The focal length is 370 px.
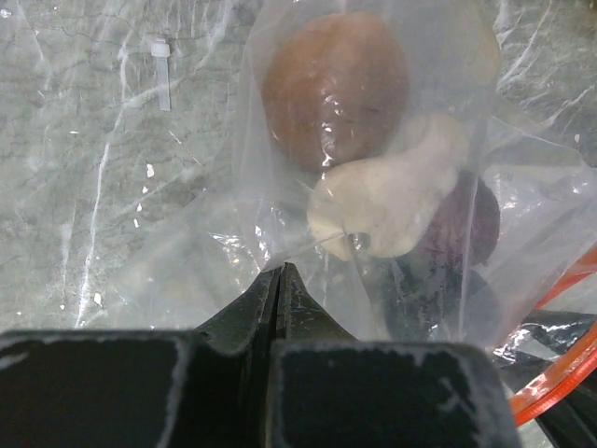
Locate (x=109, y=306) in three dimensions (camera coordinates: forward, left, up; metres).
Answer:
(0.213, 0.111, -0.047)

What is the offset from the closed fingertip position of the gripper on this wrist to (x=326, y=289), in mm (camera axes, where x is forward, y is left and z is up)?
(83, -17, -21)

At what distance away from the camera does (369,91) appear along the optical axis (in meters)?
0.178

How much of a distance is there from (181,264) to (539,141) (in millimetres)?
235

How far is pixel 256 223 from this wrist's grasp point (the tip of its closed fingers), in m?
0.067

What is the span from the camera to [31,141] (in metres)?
0.179

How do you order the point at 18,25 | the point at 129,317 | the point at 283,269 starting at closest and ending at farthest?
the point at 283,269 → the point at 18,25 → the point at 129,317

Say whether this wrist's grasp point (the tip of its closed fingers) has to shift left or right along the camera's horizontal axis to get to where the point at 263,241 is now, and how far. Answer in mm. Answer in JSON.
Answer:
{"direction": "left", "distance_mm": 21}

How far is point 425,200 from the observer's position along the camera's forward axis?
8.68 inches

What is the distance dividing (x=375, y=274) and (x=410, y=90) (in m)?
0.112

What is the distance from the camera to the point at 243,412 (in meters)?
0.060

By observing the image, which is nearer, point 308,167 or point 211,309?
point 308,167

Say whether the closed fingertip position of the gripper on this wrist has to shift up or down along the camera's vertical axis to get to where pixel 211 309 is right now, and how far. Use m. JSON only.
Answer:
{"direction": "down", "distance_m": 0.032}

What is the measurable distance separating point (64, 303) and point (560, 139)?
0.319 m

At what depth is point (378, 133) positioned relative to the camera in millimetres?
187

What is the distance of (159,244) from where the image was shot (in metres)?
0.207

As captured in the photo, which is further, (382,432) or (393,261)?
(393,261)

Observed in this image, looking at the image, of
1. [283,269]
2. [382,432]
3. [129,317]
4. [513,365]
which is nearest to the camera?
[382,432]

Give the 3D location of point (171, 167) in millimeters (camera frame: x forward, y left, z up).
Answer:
(195, 68, 32)

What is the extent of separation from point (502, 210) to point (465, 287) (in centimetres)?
5.9

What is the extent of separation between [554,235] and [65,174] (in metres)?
0.312

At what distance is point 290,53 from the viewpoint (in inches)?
6.62

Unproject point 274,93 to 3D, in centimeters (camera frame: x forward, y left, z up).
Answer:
(17.2, 1.1, 6.3)

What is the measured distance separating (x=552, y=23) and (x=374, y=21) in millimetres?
114

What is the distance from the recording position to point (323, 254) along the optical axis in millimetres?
221

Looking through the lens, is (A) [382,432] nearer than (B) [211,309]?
Yes

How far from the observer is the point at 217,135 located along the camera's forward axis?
194 mm
